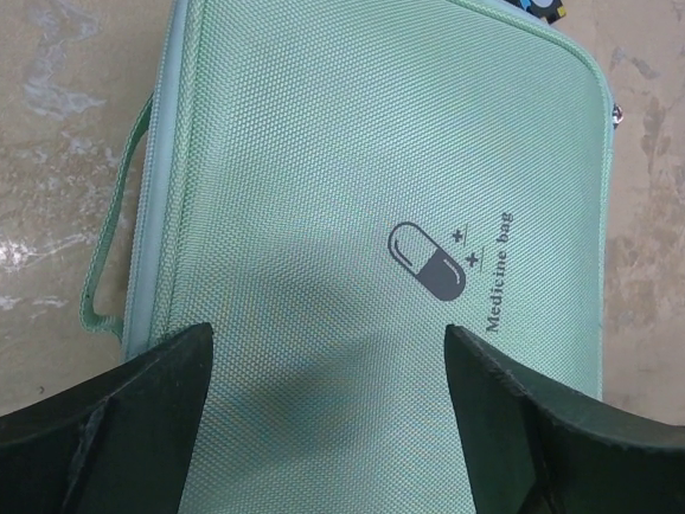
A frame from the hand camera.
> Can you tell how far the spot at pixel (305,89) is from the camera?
166 millimeters
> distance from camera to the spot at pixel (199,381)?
135 millimeters
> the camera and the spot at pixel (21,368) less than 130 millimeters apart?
nope
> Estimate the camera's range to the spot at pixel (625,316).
385 millimeters
